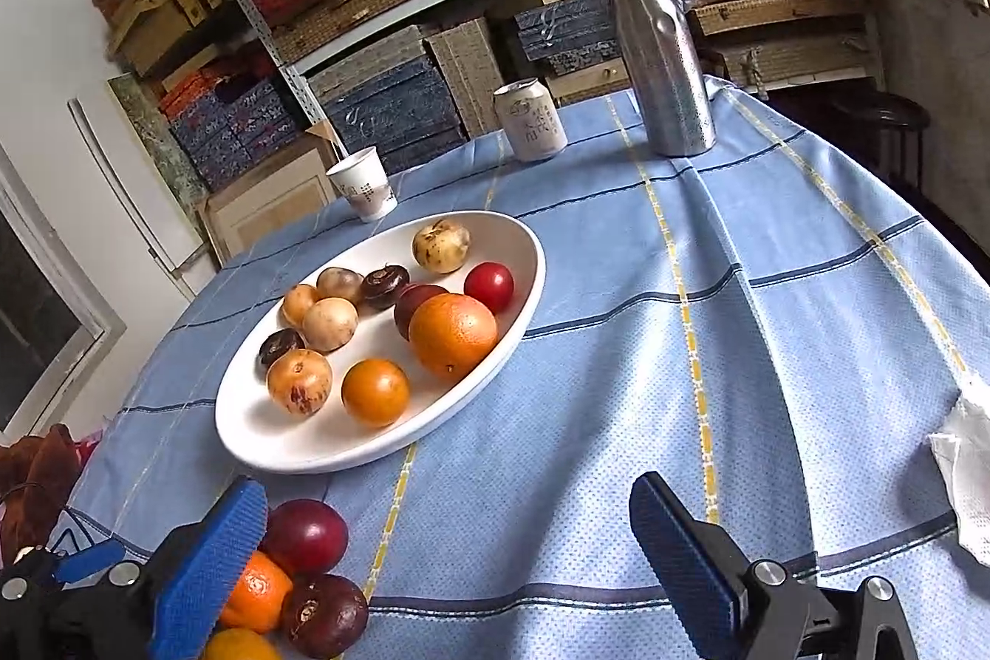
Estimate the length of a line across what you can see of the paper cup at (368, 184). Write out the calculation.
Physical span ≈ 6.2 cm
Edge pixels: (344, 198), (387, 174)
Apparent span = √((387 - 344)² + (198 - 174)²) = 49 px
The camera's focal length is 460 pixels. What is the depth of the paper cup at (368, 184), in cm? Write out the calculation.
Distance from the camera = focal length · physical span / apparent span = 460 · 6.2 / 49 = 58.2 cm
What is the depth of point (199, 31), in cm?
117.8
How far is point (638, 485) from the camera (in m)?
0.103
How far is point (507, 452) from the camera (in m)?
0.217
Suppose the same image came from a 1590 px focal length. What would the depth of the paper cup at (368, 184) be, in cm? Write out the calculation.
Distance from the camera = focal length · physical span / apparent span = 1590 · 6.2 / 49 = 201.2 cm
